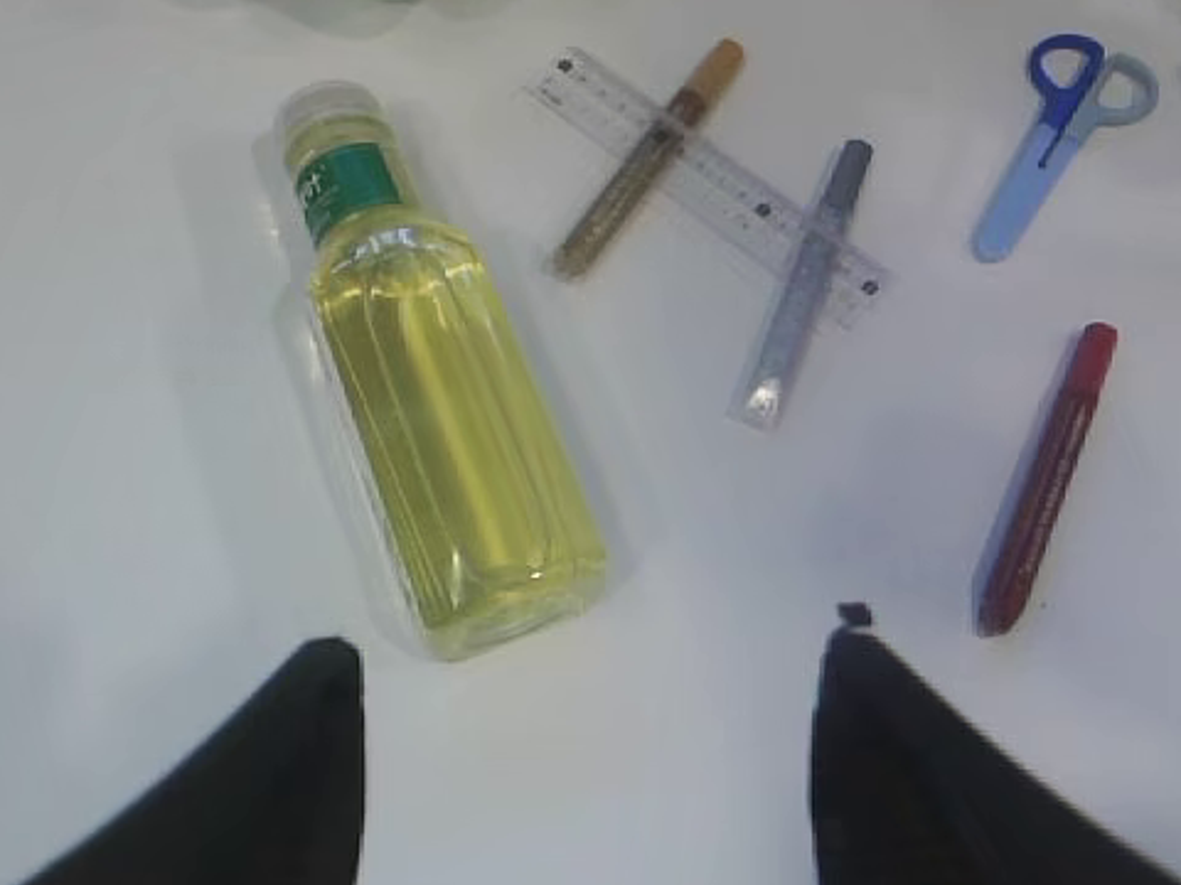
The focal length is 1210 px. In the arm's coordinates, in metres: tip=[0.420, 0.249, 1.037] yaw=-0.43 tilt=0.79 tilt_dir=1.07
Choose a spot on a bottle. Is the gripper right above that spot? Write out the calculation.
Bottle: pixel (485, 519)
Going straight down, the gripper lands at: (511, 872)
Gap right in the image ≈ -0.012 m
Gap up in the image ≈ 0.093 m
Image right, in the arm's axes = (cos(yaw), sin(yaw)) = (cos(-0.43), sin(-0.43)) = (0.909, -0.417)
Image up, in the arm's axes = (-sin(yaw), cos(yaw)) = (0.417, 0.909)
Move = gap right · image right + gap up · image up = -0.012 · (0.909, -0.417) + 0.093 · (0.417, 0.909) = (0.028, 0.090) m
Goal = tip + move = (0.420, 0.249) + (0.028, 0.090) = (0.448, 0.339) m
Length of the move = √(0.028² + 0.090²) = 0.094 m
Lined up (within 0.02 m)? 0.094 ≥ 0.02, so no
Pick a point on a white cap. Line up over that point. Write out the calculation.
White cap: pixel (333, 97)
Going straight down, the gripper lands at: (511, 872)
Gap right in the image ≈ -0.072 m
Gap up in the image ≈ 0.252 m
Image right, in the arm's axes = (cos(yaw), sin(yaw)) = (cos(-0.43), sin(-0.43)) = (0.909, -0.417)
Image up, in the arm's axes = (-sin(yaw), cos(yaw)) = (0.417, 0.909)
Move = gap right · image right + gap up · image up = -0.072 · (0.909, -0.417) + 0.252 · (0.417, 0.909) = (0.040, 0.259) m
Goal = tip + move = (0.420, 0.249) + (0.040, 0.259) = (0.460, 0.508) m
Length of the move = √(0.040² + 0.259²) = 0.262 m
Already lined up (within 0.02 m)? 0.262 ≥ 0.02, so no
